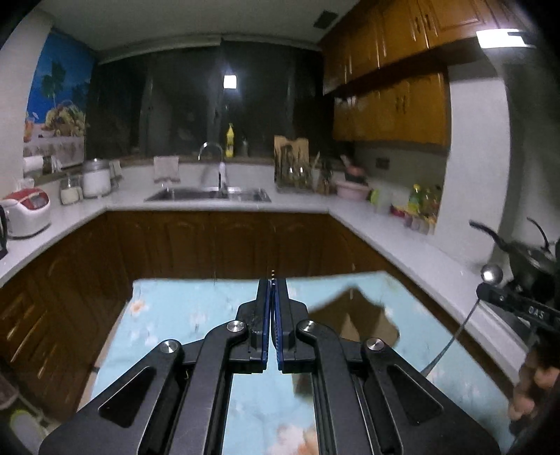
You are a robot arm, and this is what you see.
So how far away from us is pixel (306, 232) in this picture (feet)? 4.4 feet.
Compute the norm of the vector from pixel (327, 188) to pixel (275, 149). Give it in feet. 1.7 feet or so.
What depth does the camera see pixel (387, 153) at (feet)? Somewhere near 4.7 feet.
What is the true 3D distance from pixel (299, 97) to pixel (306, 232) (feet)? ~4.2 feet
